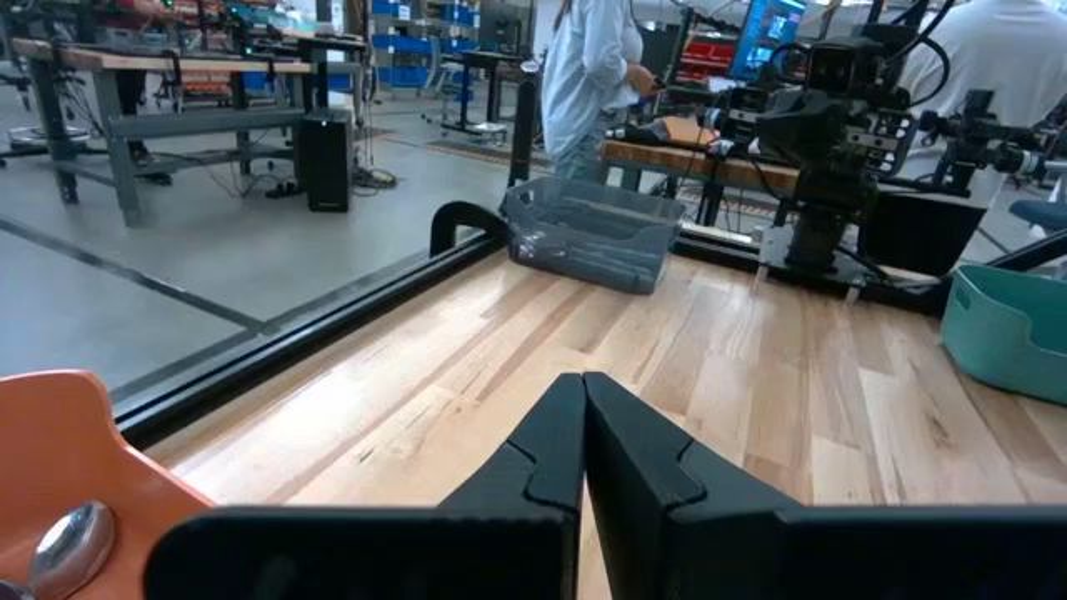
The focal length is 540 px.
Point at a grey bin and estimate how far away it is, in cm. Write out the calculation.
Position in the image: (561, 234)
Opposite edges: (508, 216), (668, 249)
Span in pixels = √((668 − 508)² + (249 − 216)²) = 163 px
True span ≈ 18.7 cm
Distance from the camera = focal length × true span ÷ span in pixels = 540 × 18.7 ÷ 163 = 62.0 cm
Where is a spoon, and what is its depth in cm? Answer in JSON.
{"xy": [72, 550], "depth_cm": 22.7}
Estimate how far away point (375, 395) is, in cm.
37.8
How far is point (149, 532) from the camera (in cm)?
24.0
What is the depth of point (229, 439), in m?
0.322
